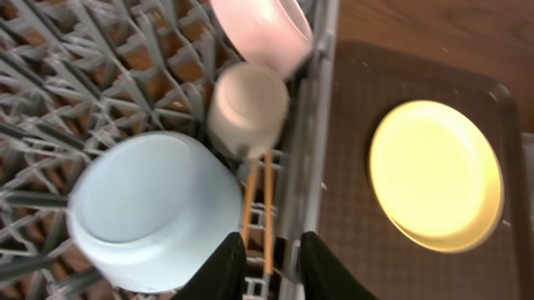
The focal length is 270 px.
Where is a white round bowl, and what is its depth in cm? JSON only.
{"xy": [263, 30], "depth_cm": 23.9}
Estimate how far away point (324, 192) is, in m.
0.317
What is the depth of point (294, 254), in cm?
22.4
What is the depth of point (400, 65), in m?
0.384
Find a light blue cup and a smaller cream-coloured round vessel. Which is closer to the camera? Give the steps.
Light blue cup: pixel (150, 212), depth ~ 16.8 cm
Smaller cream-coloured round vessel: pixel (249, 108), depth ~ 21.2 cm
Compare the depths: 16.8 < 21.2
Answer: light blue cup
